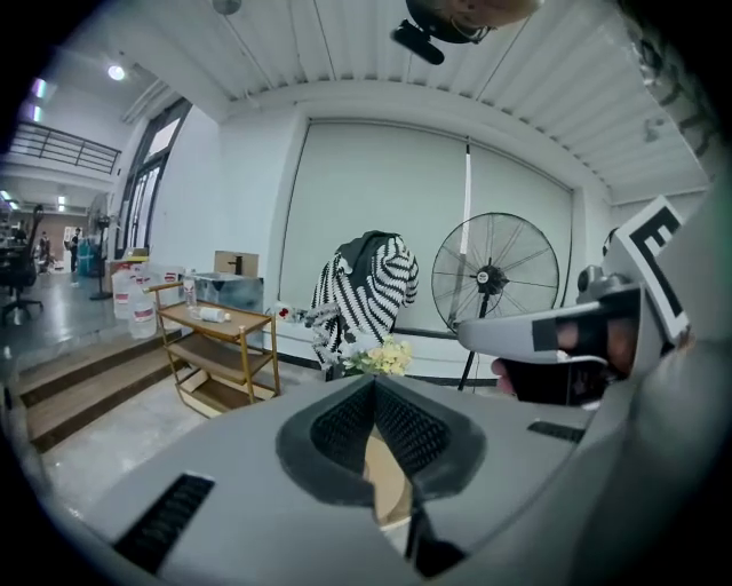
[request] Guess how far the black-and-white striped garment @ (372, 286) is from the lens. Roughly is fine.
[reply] Approximately 0.9 meters.
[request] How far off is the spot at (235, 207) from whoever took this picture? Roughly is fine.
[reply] Approximately 1.3 meters.
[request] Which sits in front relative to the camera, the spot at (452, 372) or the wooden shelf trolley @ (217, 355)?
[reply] The wooden shelf trolley @ (217, 355).
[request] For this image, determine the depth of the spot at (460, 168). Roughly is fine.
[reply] Approximately 1.4 meters.
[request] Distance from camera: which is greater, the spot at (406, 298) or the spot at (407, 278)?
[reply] The spot at (406, 298).
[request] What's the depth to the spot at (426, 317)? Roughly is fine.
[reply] Approximately 1.6 meters.
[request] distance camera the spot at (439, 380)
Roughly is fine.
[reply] Approximately 1.4 meters.
